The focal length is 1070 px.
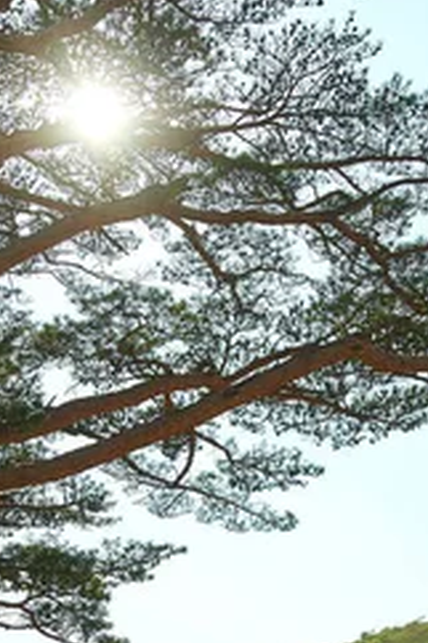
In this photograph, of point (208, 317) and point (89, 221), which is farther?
point (208, 317)

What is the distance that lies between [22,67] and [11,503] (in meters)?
3.18

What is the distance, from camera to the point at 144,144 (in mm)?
7363

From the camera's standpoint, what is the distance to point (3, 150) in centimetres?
662

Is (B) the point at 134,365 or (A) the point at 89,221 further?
(B) the point at 134,365

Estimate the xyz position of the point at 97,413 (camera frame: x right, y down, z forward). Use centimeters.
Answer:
(-71, 57, 652)

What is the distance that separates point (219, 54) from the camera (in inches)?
281

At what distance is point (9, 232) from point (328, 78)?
264cm

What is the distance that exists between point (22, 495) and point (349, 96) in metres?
3.90

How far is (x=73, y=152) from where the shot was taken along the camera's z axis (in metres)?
7.81

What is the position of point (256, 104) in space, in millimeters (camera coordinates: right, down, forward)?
(280, -1381, 7209)

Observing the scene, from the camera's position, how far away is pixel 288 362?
6508 mm

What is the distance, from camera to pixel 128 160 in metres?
7.72

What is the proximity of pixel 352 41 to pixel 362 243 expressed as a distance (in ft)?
4.16

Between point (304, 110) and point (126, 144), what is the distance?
4.05 feet

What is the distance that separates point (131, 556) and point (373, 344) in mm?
3074

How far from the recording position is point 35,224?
805 centimetres

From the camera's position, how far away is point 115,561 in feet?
28.0

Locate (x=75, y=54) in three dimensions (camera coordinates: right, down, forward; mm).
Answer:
(-841, -1603, 6849)

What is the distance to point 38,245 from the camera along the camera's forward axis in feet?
20.6
